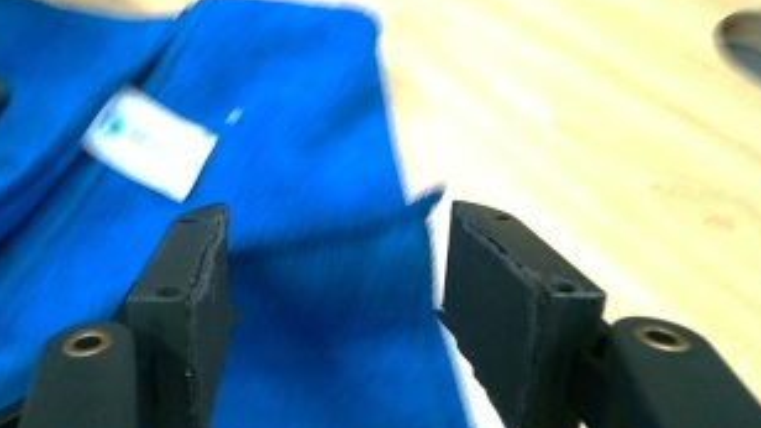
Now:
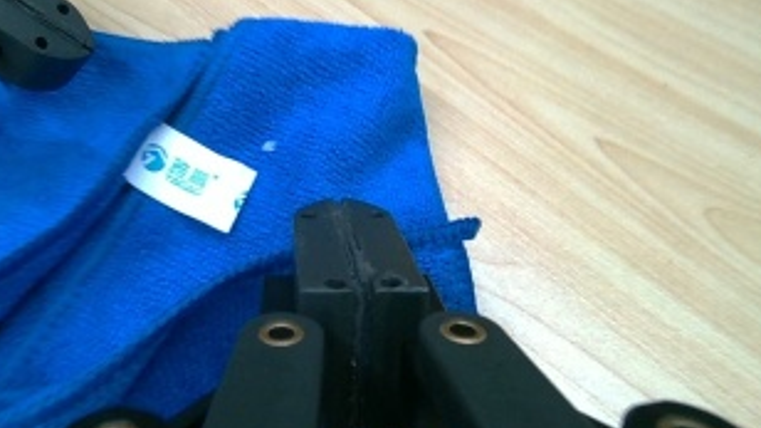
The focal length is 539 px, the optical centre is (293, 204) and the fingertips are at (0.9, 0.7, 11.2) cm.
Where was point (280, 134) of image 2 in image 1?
[244, 105]
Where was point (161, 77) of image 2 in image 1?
[128, 52]
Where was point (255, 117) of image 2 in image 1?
[220, 88]
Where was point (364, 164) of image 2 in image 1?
[324, 136]
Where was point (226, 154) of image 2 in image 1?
[194, 123]
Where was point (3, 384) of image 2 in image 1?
out of view
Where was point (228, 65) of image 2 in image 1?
[192, 40]
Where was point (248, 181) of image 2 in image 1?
[207, 149]
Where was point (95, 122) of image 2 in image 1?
[65, 93]
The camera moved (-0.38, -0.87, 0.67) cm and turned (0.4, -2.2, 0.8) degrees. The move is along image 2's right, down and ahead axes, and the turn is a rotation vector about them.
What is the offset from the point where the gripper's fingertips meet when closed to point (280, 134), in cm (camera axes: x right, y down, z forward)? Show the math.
Match in image 1: (244, 105)
Lens distortion: small
Corrected for the turn = (244, 105) rotated by (-0.4, 2.2, -0.8) degrees = (264, 110)
Disparity in y = 110 - 134 = -24 px
Pixels from centre = 110 - 204 = -94 px
Depth = (focal length * move down - pixels from centre * move ahead) / disparity = (539 * (-0.87) - (-94) * 0.67) / (-24) = (-468.93 - (-62.98)) / (-24) = -405.95 / (-24) = 16.9 cm
Right of the camera = (x - centre x) * depth / focal length = (280 - 293) * 16.9 / 539 = -0.4 cm
Down from the camera = (y - centre y) * depth / focal length = (134 - 204) * 16.9 / 539 = -2.2 cm
Offset = (right, down, depth) - fingertips = (-0.4, -2.2, 16.9) - (0.9, 0.7, 11.2) = (-1.3, -2.9, 5.7) cm
Between the fingers? no
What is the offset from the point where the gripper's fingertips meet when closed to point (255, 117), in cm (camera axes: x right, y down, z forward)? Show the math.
Match in image 1: (220, 88)
Lens distortion: small
Corrected for the turn = (220, 88) rotated by (-0.4, 2.2, -0.8) degrees = (239, 93)
Disparity in y = 93 - 117 = -24 px
Pixels from centre = 93 - 204 = -111 px
Depth = (focal length * move down - pixels from centre * move ahead) / disparity = (539 * (-0.87) - (-111) * 0.67) / (-24) = (-468.93 - (-74.37)) / (-24) = -394.56 / (-24) = 16.4 cm
Right of the camera = (x - centre x) * depth / focal length = (255 - 293) * 16.4 / 539 = -1.2 cm
Down from the camera = (y - centre y) * depth / focal length = (117 - 204) * 16.4 / 539 = -2.6 cm
Offset = (right, down, depth) - fingertips = (-1.2, -2.6, 16.4) - (0.9, 0.7, 11.2) = (-2.1, -3.3, 5.2) cm
Between the fingers? no
